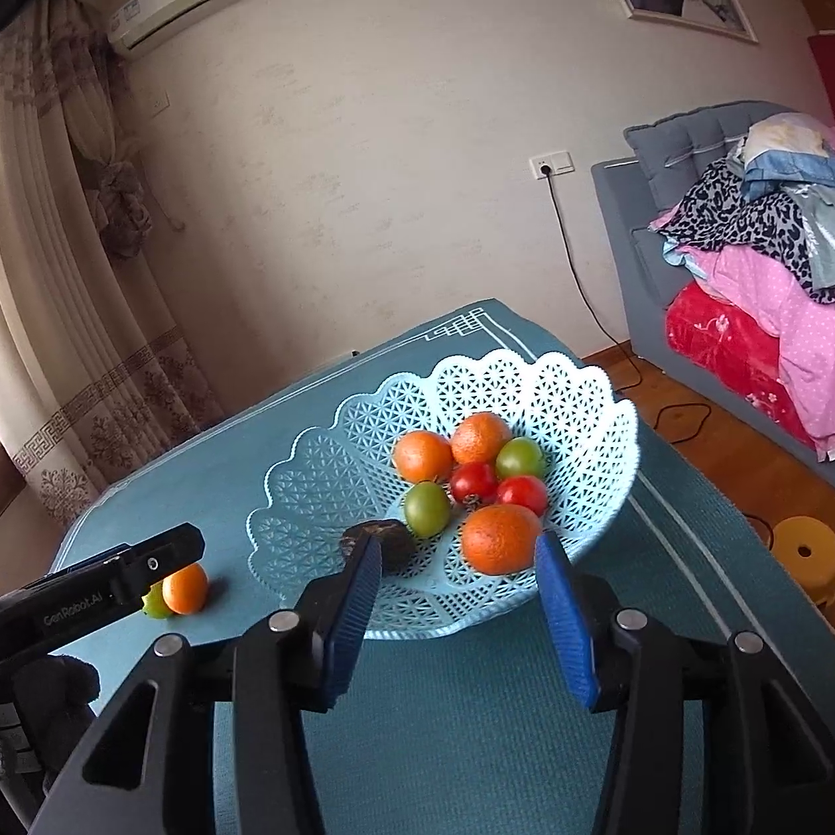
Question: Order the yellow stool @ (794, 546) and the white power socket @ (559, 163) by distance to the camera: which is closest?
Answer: The yellow stool is nearer the lens.

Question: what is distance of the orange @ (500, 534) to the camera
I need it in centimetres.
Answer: Looks like 17.9 cm.

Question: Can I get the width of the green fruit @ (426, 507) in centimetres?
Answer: 2.7 cm or so.

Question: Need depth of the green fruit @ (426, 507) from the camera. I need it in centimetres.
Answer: The depth is 22.3 cm.

